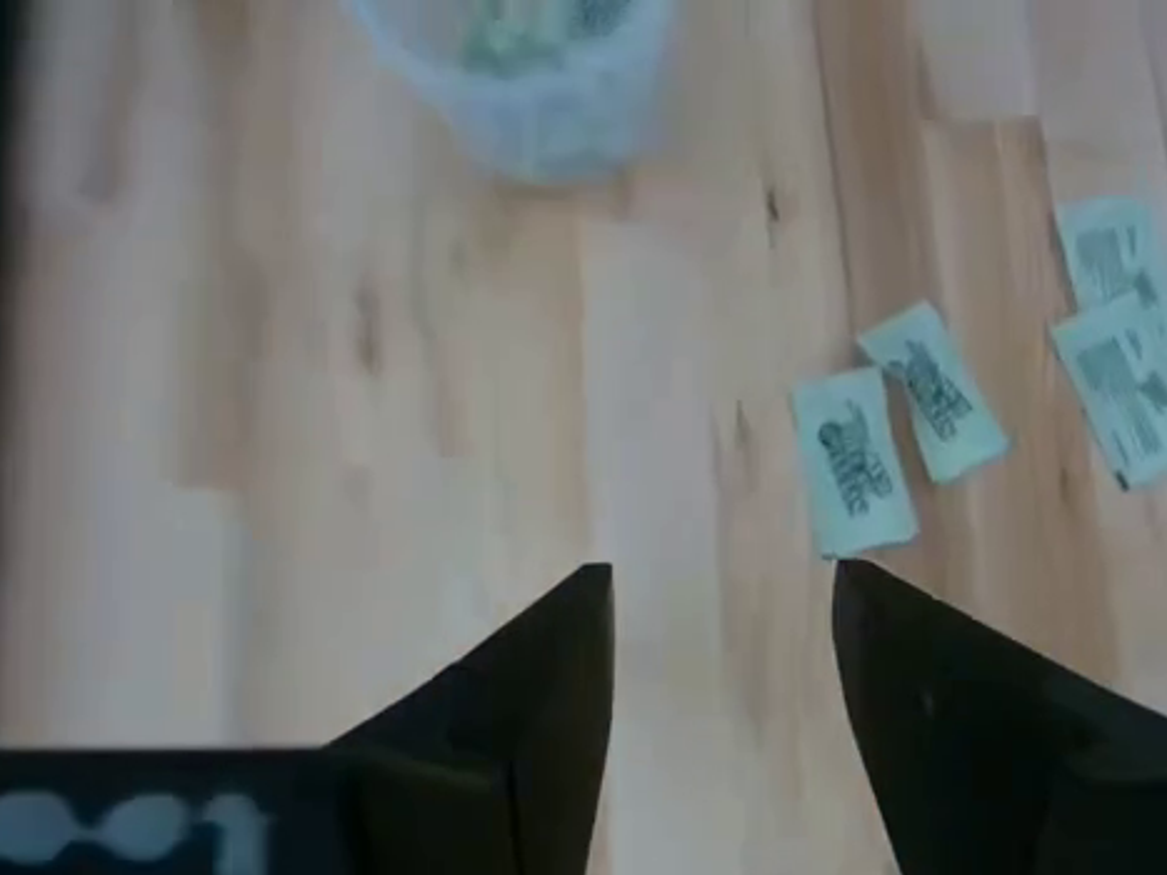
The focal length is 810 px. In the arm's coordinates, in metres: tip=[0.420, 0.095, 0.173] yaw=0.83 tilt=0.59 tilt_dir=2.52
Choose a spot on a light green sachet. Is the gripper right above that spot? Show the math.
Light green sachet: pixel (910, 346)
Where the gripper would land: (729, 632)
Error right in the picture ~ 0.065 m
Error up in the picture ~ 0.098 m
Picture right, in the arm's axes = (cos(yaw), sin(yaw)) = (cos(0.83), sin(0.83)) = (0.675, 0.738)
Picture up, in the arm's axes = (-sin(yaw), cos(yaw)) = (-0.738, 0.675)
Move = error right * picture right + error up * picture up = 0.065 * (0.675, 0.738) + 0.098 * (-0.738, 0.675) = (-0.028, 0.114) m
Target = tip + move = (0.420, 0.095) + (-0.028, 0.114) = (0.392, 0.209) m
Length of the move = sqrt((-0.028)**2 + 0.114**2) = 0.117 m
Lined up (within 0.02 m)? 0.117 >= 0.02, so no
